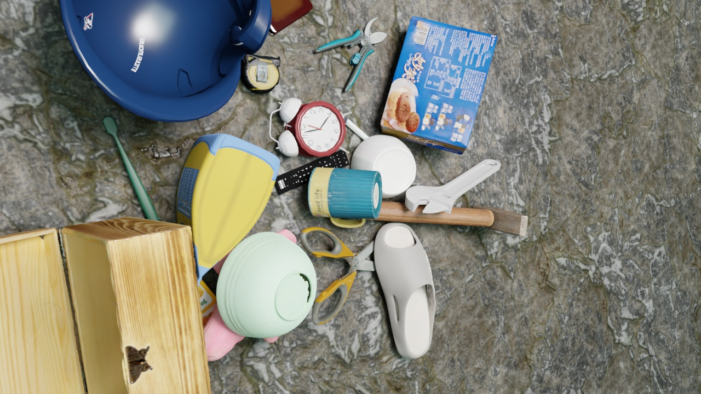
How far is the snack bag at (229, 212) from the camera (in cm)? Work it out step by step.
Opposite edges: (256, 145), (197, 282)
Real size across the view ~ 21.2 cm
Size in pixels = sqrt((256 - 197)**2 + (282 - 145)**2) = 149 px
Focal length ~ 500 px
Distance = focal length * real size / size in pixels = 500 * 21.2 / 149 = 71.1 cm
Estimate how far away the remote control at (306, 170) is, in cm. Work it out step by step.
Opposite edges: (274, 187), (347, 156)
Real size across the view ~ 13.5 cm
Size in pixels = sqrt((347 - 274)**2 + (187 - 156)**2) = 79 px
Distance = focal length * real size / size in pixels = 500 * 13.5 / 79 = 85.4 cm
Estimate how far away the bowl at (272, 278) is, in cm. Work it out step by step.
Opposite edges: (266, 231), (266, 338)
Real size across the view ~ 14.7 cm
Size in pixels = 338 - 231 = 107 px
Distance = focal length * real size / size in pixels = 500 * 14.7 / 107 = 68.7 cm
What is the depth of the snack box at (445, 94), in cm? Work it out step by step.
Opposite edges: (454, 26), (421, 144)
Real size across the view ~ 21.7 cm
Size in pixels = sqrt((454 - 421)**2 + (144 - 26)**2) = 123 px
Distance = focal length * real size / size in pixels = 500 * 21.7 / 123 = 88.2 cm
